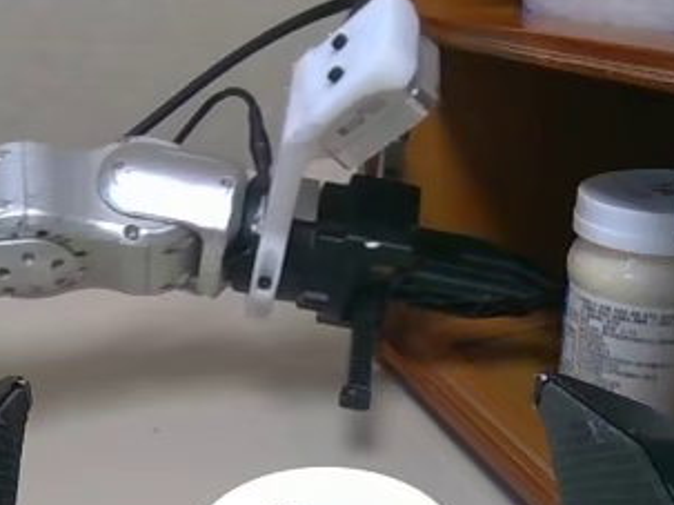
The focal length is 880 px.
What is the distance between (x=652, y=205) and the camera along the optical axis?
26.5 centimetres

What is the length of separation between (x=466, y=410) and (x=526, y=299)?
0.165 ft

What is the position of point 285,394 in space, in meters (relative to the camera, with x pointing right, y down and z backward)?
(-0.024, 0.066, -0.403)

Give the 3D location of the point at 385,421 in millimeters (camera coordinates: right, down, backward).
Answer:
(21, 73, -379)

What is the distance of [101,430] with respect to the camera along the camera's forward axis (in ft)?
1.244

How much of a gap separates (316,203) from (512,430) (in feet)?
0.363

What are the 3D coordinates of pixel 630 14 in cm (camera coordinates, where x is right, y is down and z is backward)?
(8.8, -7.1, -28.9)

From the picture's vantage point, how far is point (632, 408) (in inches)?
3.91

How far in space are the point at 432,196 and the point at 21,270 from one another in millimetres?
176

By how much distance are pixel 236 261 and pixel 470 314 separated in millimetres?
96

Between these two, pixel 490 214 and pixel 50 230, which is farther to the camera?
pixel 490 214

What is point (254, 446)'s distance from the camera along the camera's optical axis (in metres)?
0.367

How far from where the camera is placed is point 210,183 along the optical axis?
33.4cm

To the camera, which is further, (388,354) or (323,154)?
(388,354)

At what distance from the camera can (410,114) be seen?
11.04 inches

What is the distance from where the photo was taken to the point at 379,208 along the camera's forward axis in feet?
1.125

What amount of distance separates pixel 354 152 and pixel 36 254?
0.414ft

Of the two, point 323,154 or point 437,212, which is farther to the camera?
point 437,212

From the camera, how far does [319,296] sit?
33.5 cm

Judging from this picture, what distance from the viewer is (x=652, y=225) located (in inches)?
10.16

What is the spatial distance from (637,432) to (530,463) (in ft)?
0.740
